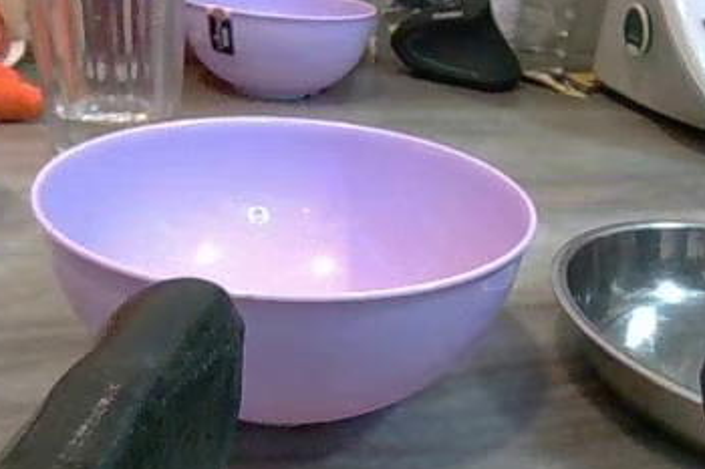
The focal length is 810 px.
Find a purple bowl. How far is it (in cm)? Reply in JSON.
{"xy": [280, 256], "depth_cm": 28.9}
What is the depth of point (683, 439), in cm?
24.0
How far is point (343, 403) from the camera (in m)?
0.211
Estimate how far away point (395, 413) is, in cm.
24.8
